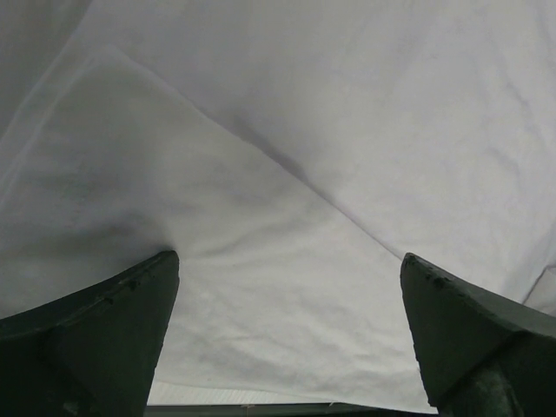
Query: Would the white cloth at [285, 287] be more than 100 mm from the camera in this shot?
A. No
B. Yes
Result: B. Yes
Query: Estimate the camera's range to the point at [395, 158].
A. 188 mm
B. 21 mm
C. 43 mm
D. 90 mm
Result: A. 188 mm
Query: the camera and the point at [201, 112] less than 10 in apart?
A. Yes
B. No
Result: A. Yes
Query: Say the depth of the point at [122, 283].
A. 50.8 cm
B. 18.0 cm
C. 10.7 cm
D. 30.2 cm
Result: C. 10.7 cm
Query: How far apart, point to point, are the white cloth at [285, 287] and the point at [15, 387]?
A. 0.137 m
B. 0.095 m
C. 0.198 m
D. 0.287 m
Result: A. 0.137 m
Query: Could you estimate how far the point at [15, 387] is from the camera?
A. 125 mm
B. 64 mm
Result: B. 64 mm
